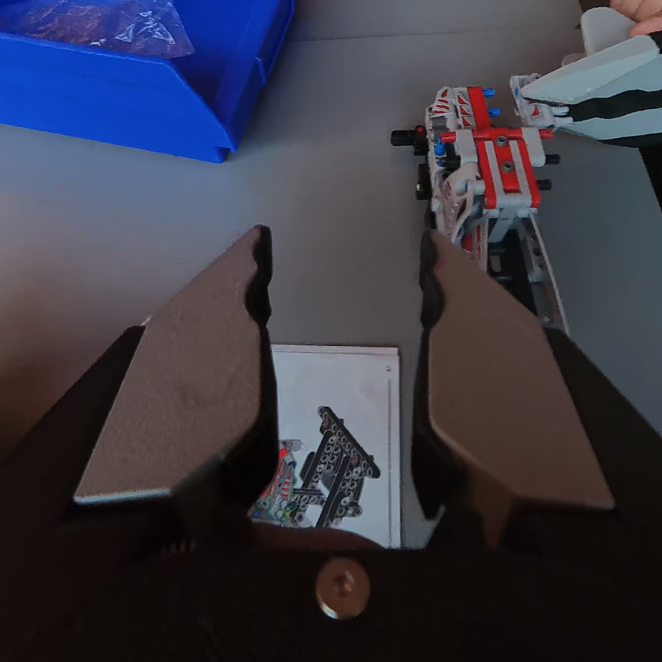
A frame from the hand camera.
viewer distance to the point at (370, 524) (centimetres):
25
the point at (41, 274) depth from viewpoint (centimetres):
30
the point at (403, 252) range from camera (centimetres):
29
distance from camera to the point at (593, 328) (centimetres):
27
